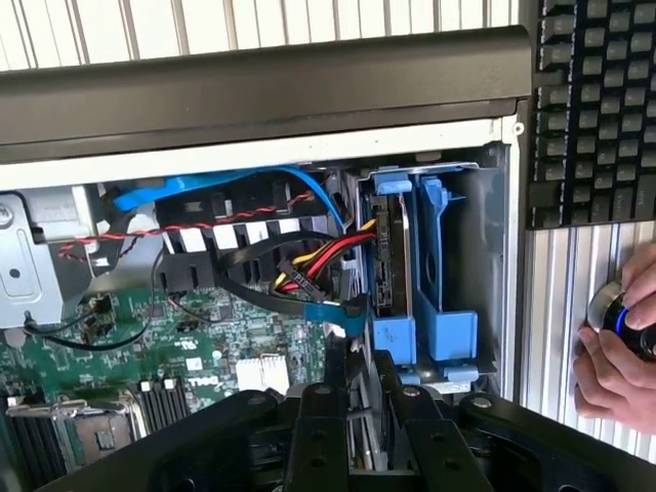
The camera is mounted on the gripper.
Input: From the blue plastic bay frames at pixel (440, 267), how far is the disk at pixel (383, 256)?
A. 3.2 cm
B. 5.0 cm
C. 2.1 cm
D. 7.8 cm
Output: B
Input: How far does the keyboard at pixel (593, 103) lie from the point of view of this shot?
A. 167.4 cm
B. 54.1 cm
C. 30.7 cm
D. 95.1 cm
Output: C
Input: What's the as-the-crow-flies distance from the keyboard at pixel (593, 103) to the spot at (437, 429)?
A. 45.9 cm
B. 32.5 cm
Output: B
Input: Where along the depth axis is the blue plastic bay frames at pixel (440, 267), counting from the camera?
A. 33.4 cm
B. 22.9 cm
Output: B
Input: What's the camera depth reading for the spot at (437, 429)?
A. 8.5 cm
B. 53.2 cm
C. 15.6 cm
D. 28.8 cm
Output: A
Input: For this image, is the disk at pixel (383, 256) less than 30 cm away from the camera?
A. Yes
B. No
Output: A
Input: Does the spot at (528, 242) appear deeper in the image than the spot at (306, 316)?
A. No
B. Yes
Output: B
